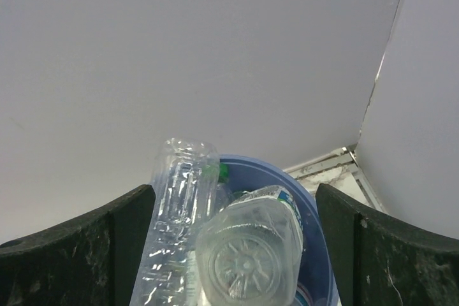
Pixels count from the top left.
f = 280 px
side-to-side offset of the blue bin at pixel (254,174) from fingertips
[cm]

Right 1.8 cm.

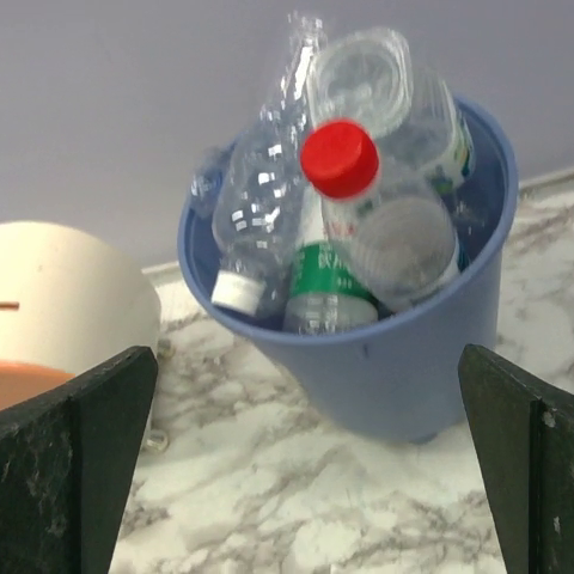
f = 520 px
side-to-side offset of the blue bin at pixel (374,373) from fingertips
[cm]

Right 3.8 cm.

